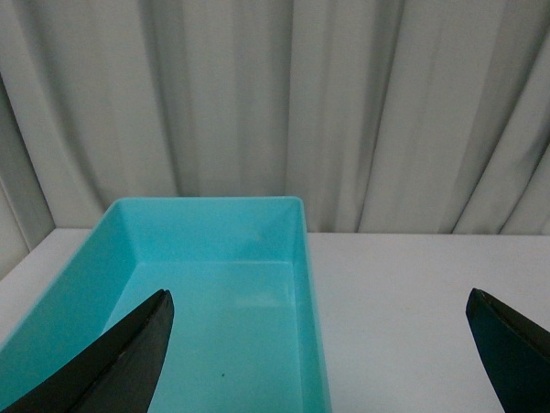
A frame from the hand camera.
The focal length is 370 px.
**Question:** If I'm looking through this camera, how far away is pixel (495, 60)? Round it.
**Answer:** ~45 centimetres.

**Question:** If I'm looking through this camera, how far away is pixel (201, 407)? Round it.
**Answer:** ~34 centimetres.

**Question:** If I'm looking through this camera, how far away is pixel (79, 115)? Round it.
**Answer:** ~51 centimetres.

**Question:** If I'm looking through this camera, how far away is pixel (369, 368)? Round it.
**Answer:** ~38 centimetres.

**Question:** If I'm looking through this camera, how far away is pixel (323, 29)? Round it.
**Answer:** ~43 centimetres.

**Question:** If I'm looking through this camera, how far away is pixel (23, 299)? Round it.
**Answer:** ~47 centimetres.

